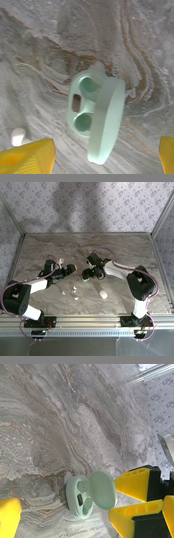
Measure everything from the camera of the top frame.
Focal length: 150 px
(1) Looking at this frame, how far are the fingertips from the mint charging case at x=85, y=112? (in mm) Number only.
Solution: 40
